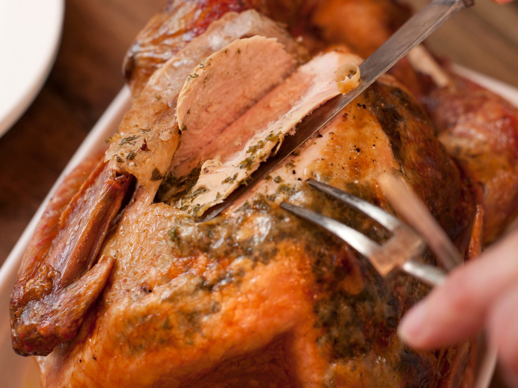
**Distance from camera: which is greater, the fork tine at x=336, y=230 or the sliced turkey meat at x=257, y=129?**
the sliced turkey meat

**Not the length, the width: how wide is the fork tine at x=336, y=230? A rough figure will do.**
6 mm

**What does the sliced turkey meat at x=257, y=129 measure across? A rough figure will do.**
59 mm

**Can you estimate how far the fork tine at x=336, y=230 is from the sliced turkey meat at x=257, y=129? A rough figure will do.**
100 mm

